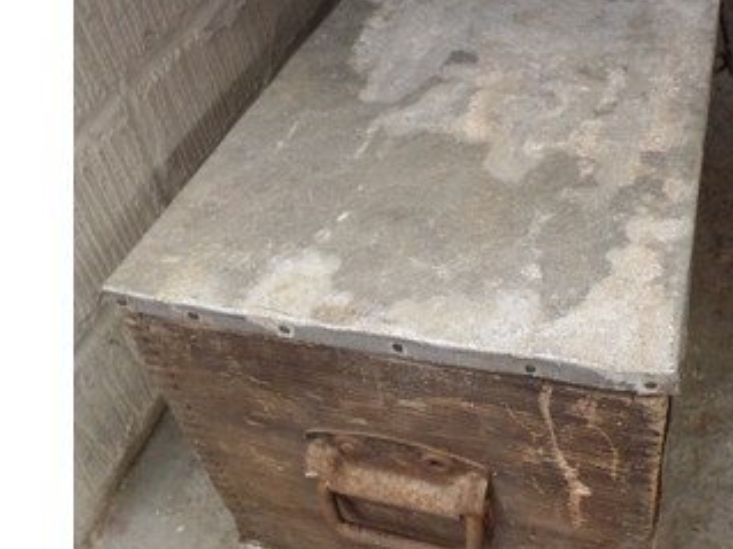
Estimate the camera's range to the metal drop handle at <398, 490>. Measure in cm.
=> about 88.1 cm
what is distance of the dusty chest lid at <483, 125> to the camera
Measure in cm.
=> about 95.5 cm
Need the camera-distance difference: point <207, 515> minus point <639, 485>. Measure in cm.
=> about 27.7 cm
the depth at point <219, 370> (cm)?
=> about 88.1 cm
